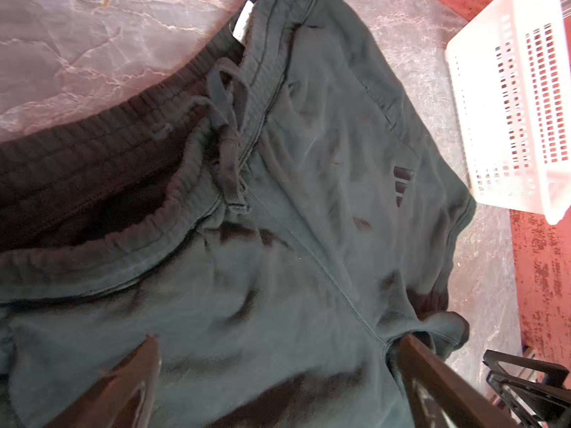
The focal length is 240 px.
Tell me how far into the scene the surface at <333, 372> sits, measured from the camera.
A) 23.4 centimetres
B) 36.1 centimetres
A
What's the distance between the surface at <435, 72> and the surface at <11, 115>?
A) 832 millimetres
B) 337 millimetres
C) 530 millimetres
C
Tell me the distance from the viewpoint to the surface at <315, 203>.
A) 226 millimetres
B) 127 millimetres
A
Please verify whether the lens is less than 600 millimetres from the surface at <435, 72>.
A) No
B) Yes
B
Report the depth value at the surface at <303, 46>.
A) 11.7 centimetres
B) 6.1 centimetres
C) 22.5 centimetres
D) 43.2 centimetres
C
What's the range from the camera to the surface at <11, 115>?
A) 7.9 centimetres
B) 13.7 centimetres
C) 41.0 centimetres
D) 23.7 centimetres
B
